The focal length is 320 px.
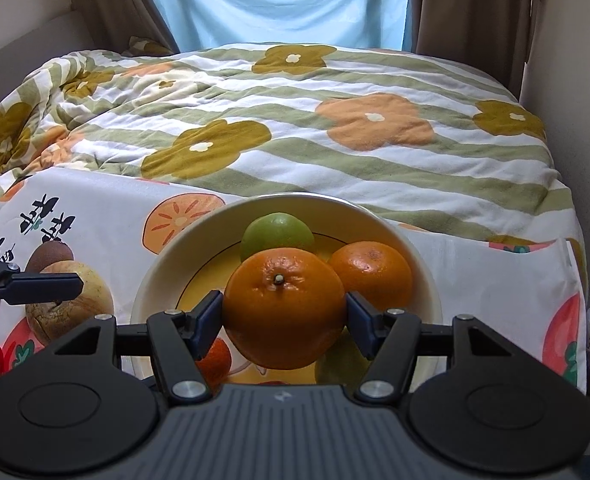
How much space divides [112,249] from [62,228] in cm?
9.6

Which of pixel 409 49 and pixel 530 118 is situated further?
pixel 409 49

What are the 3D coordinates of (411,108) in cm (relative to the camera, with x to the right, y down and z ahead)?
(29.8, -32.8, 72.3)

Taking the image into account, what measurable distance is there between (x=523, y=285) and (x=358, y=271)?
0.153 m

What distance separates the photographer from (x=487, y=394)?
51mm

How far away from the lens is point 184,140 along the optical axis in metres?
0.727

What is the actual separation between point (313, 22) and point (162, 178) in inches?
43.02

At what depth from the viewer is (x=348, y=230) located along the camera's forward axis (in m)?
0.241

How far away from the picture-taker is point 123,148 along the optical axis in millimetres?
739

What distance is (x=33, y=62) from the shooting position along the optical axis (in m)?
0.901

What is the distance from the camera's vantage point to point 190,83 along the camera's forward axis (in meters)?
0.925

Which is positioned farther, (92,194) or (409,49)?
(409,49)

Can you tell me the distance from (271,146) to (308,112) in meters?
0.174

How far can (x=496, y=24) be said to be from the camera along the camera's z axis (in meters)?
0.837

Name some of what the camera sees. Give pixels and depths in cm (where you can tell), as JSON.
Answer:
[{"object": "brown fruit", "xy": [50, 258]}, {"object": "orange", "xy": [284, 313], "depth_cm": 12.0}, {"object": "pear", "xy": [72, 305]}]

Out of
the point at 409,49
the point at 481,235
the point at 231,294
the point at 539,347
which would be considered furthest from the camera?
the point at 409,49

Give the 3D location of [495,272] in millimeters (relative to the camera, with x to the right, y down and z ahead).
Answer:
(166, 29, 227)

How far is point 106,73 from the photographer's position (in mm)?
1028
